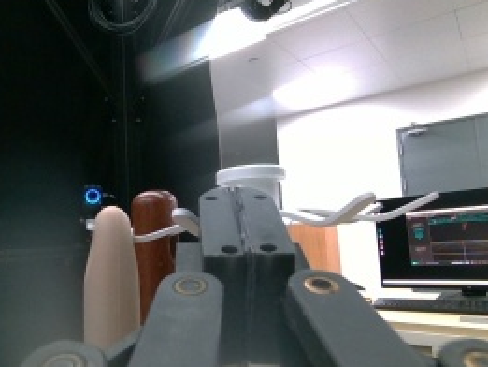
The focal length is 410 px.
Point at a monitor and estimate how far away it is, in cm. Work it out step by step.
Pixel: (485, 240)
Edge pixels: (473, 190), (484, 293)
Span in pixels = sqrt((484 - 473)^2 + (293 - 190)^2) = 104 px
Actual span: about 35.4 cm
Depth = focal length * actual span / span in pixels = 410 * 35.4 / 104 = 139.6 cm
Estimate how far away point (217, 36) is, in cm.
141.4
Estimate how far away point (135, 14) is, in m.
1.53
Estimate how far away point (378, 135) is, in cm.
401.8
